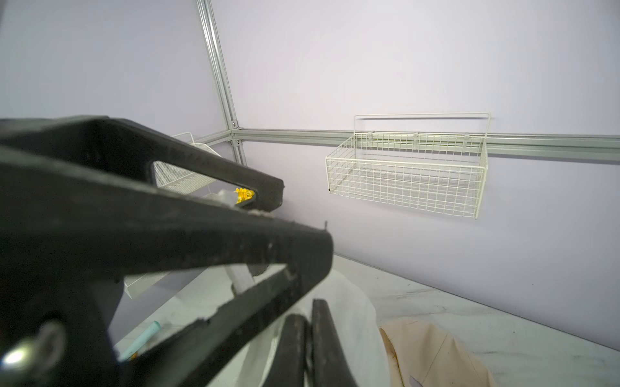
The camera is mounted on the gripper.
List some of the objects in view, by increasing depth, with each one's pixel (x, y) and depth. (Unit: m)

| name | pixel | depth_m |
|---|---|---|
| beige fabric bag | [422, 353] | 0.389 |
| white wire basket | [444, 173] | 0.481 |
| light blue tube | [141, 340] | 0.548 |

